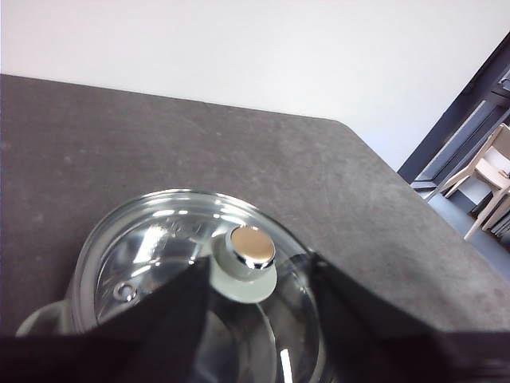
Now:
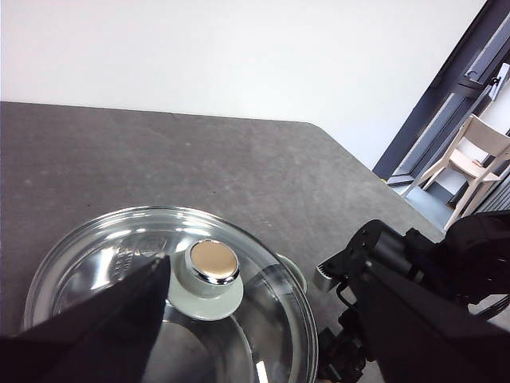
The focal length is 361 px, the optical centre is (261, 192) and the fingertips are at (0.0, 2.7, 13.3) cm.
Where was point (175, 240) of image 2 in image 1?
[211, 226]
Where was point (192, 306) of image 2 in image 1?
[228, 288]
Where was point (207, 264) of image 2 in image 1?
[246, 248]
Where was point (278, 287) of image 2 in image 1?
[306, 280]
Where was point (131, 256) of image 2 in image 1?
[167, 236]
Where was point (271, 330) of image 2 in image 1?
[294, 322]
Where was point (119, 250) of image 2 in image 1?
[158, 229]
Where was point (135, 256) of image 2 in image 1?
[171, 237]
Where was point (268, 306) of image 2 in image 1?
[293, 298]
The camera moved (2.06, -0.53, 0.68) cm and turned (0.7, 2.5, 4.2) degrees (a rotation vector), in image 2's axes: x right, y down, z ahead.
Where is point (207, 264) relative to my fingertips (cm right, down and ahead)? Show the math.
In image 1: (246, 248)
Lens distortion: small
Without the rotation = (246, 248) rotated by (-0.7, -2.5, -4.2) degrees = (234, 254)
Disparity in x = 234 − 207 = 27 px
Pixels from centre = 234 − 261 = -27 px
Depth = (focal length × move right − pixels from centre × move ahead) / disparity = (361 × 2.06 − (-27) × 0.68) / 27 = (743.66 − (-18.36)) / 27 = 762.02 / 27 = 28.2 cm
Right of the camera = (x − centre x) × depth / focal length = (207 − 261) × 28.2 / 361 = -4.2 cm
Down from the camera = (y − centre y) × depth / focal length = (264 − 192) × 28.2 / 361 = 5.6 cm
Offset = (right, down, depth) − fingertips = (-4.2, 5.6, 28.2) − (0.0, 2.7, 13.3) = (-4.2, 2.9, 14.9) cm
Between the fingers? no
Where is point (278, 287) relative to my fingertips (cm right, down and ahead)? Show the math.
In image 1: (306, 280)
Lens distortion: small
Without the rotation = (306, 280) rotated by (-0.7, -2.5, -4.2) degrees = (297, 281)
Disparity in x = 297 − 278 = 19 px
Pixels from centre = 297 − 261 = 36 px
Depth = (focal length × move right − pixels from centre × move ahead) / disparity = (361 × 2.06 − 36 × 0.68) / 19 = (743.66 − 24.48) / 19 = 719.18 / 19 = 37.9 cm
Right of the camera = (x − centre x) × depth / focal length = (278 − 261) × 37.9 / 361 = 1.8 cm
Down from the camera = (y − centre y) × depth / focal length = (287 − 192) × 37.9 / 361 = 10.0 cm
Offset = (right, down, depth) − fingertips = (1.8, 10.0, 37.9) − (0.0, 2.7, 13.3) = (1.8, 7.3, 24.6) cm
Between the fingers? no
